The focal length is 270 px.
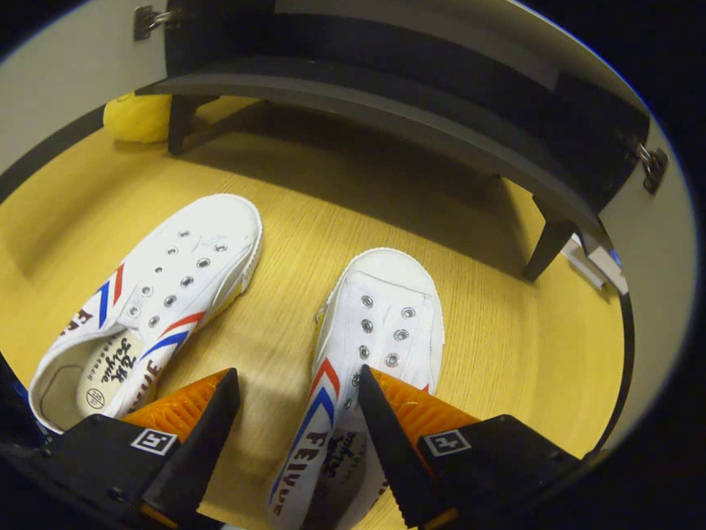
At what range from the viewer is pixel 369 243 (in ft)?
0.706

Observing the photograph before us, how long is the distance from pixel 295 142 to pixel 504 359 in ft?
1.111

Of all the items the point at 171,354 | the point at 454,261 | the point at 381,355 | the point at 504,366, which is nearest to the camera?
the point at 171,354

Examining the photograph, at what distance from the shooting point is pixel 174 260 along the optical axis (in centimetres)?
12.8

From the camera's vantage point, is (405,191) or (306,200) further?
(405,191)

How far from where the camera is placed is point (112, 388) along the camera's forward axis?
8.0 centimetres

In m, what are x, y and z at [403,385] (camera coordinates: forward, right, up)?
(0.115, 0.028, -0.066)

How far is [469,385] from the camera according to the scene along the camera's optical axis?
165mm

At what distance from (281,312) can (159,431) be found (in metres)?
0.113

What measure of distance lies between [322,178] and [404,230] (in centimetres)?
10.0

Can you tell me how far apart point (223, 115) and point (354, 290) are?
1.180ft

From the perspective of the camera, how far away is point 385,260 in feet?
0.557

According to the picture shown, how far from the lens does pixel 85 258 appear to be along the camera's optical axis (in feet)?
0.423

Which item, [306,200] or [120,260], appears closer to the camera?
[120,260]

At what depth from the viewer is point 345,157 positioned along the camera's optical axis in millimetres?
283

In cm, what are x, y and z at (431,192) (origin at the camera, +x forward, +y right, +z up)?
(28.6, 9.5, 9.4)

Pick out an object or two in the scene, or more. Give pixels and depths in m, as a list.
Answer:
- shoes (161, 302): 0.110 m

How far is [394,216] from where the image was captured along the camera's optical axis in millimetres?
244
